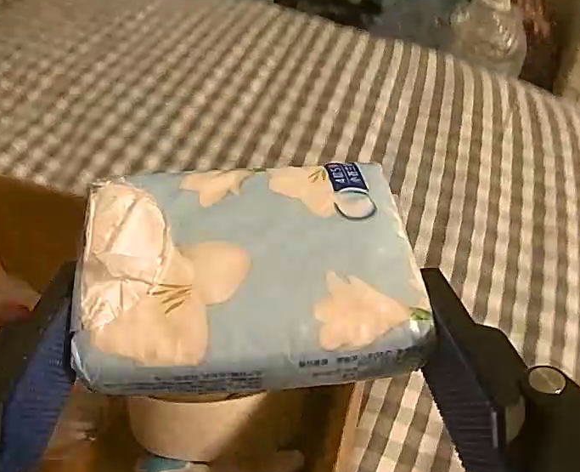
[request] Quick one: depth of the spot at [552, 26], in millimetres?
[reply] It's about 1556mm away.
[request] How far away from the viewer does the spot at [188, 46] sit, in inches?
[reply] Depth: 18.9in.
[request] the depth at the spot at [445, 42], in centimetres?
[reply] Estimated at 138.9cm.
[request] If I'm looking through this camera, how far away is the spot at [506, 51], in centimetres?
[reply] 130.9cm.
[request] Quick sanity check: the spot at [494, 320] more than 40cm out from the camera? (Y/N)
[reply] N
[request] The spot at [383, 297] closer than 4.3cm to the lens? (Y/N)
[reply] N
